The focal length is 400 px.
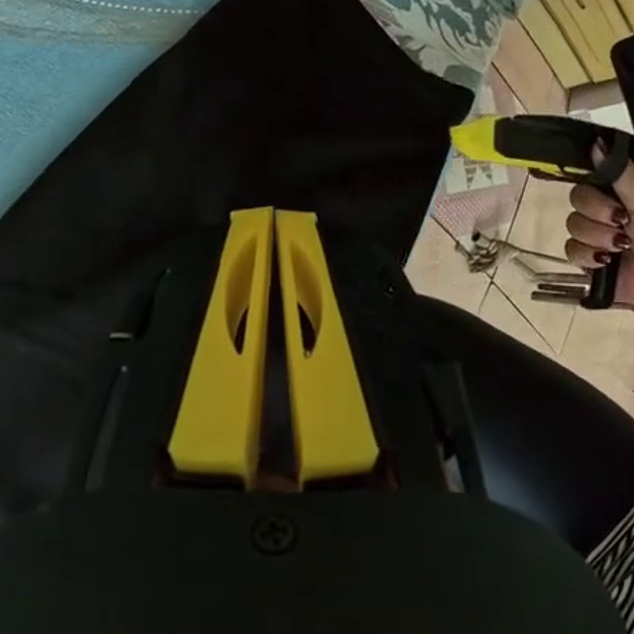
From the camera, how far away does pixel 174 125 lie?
0.156 m

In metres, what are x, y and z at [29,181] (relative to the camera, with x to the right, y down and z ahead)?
(-0.121, -0.052, 0.136)

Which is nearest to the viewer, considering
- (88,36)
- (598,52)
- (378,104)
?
(88,36)

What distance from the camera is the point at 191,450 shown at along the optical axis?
67 mm

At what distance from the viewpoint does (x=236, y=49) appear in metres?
0.162

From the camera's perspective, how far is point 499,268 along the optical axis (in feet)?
3.296

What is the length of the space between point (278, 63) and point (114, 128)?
8.8 centimetres

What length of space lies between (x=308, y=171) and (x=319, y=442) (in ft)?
0.483

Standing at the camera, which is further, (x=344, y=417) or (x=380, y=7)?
(x=380, y=7)

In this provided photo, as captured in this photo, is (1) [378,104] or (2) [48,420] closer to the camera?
(2) [48,420]

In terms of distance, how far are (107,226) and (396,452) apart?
0.142 meters

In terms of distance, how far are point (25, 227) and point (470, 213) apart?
933 millimetres

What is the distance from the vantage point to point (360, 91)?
7.68 inches

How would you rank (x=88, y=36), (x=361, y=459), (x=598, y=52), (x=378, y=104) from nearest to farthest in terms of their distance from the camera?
(x=361, y=459) < (x=88, y=36) < (x=378, y=104) < (x=598, y=52)

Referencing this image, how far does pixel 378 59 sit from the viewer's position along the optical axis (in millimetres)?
198

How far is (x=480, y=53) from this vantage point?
0.808 feet

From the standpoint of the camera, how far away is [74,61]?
0.134 metres

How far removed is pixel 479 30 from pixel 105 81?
268mm

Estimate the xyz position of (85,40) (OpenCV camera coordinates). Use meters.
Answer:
(-0.105, -0.121, 0.134)

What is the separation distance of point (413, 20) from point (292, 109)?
0.401 feet

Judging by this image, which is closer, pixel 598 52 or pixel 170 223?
pixel 170 223

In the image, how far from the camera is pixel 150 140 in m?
0.153

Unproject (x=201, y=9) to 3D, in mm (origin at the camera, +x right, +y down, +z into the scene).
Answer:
(-56, -151, 156)
